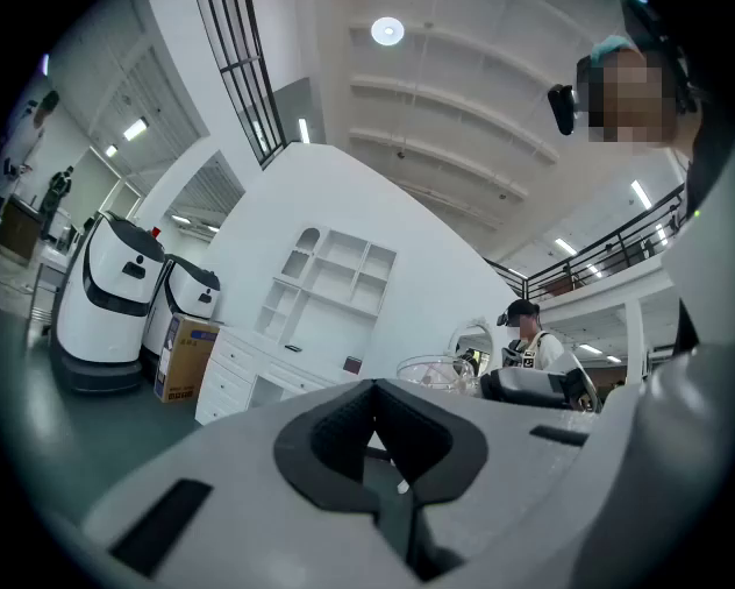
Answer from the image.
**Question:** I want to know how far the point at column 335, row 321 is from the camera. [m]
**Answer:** 1.71

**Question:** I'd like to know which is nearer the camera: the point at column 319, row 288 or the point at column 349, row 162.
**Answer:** point at column 319, row 288

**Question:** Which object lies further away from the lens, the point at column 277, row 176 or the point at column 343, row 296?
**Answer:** point at column 277, row 176

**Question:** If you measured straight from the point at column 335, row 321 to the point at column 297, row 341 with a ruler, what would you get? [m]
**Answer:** 0.43

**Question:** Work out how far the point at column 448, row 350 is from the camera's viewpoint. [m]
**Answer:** 1.70

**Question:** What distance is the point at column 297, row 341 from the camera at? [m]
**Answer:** 1.63

